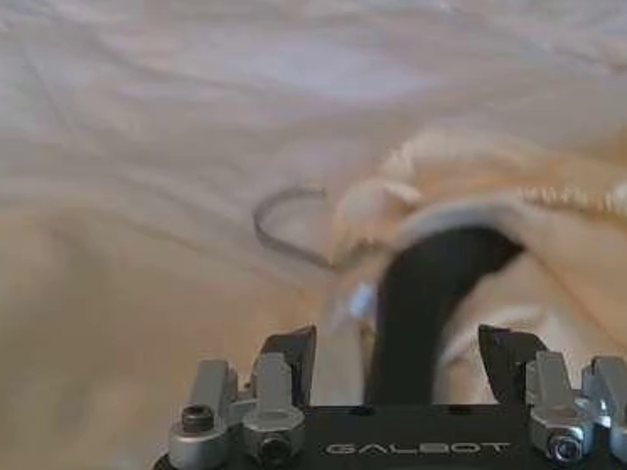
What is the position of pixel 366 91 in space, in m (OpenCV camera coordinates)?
(0.049, -0.133, 0.607)

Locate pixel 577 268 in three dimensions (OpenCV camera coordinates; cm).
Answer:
(12.4, 1.6, 30.5)

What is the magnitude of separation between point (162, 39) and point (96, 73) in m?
0.12

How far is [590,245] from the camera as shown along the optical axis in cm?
30.8

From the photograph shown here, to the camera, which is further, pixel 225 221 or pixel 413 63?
pixel 413 63

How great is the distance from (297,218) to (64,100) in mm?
226

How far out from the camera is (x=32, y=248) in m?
0.24

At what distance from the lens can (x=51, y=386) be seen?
8.12 inches

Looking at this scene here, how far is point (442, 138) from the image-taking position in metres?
0.40

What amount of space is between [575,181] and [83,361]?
257 mm

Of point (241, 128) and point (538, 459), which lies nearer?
point (538, 459)

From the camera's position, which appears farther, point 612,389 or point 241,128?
point 241,128

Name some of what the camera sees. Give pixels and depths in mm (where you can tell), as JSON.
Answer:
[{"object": "clothes hanger", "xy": [418, 288]}, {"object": "silver hook", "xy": [268, 238], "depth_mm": 364}]

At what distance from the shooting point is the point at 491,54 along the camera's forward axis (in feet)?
2.44

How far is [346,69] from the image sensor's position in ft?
2.13

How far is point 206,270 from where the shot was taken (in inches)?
11.68

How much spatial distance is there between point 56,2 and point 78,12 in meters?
0.05

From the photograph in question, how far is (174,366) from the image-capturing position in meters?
0.24
